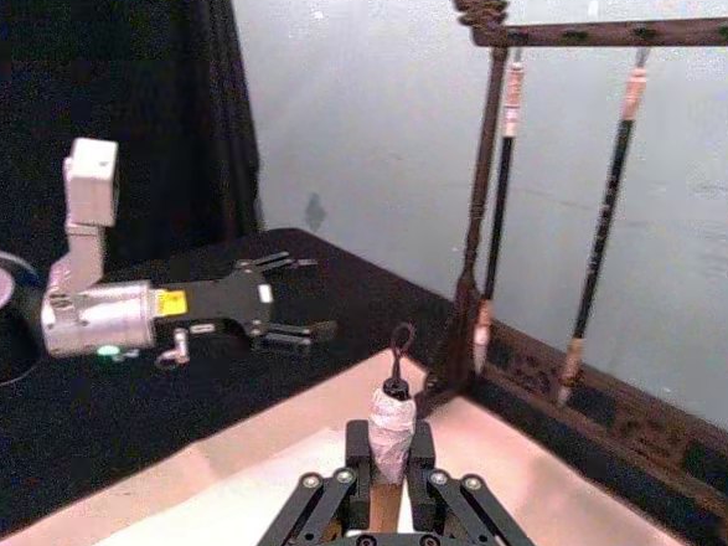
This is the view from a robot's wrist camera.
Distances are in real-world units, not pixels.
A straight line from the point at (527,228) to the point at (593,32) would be 29cm long.
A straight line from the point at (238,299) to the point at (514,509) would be 28cm long.
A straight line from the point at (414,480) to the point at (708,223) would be 42cm long.
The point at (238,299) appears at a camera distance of 42cm.
